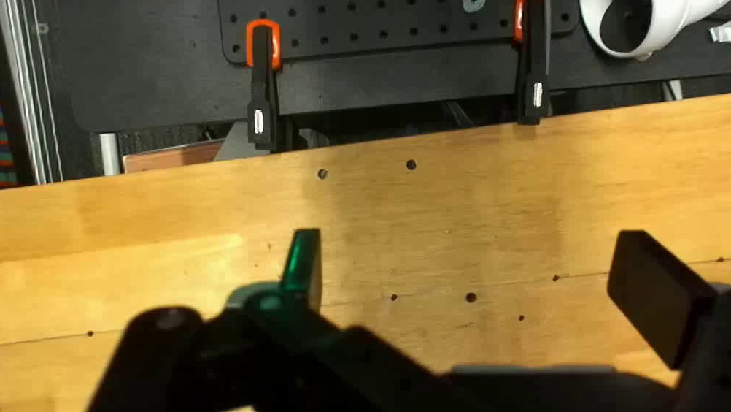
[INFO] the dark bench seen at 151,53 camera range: 54.7 cm
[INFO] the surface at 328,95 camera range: 53.4 cm
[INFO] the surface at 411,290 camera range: 51.6 cm
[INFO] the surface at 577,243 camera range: 50.6 cm
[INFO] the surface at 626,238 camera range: 15.3 cm
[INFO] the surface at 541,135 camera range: 51.1 cm
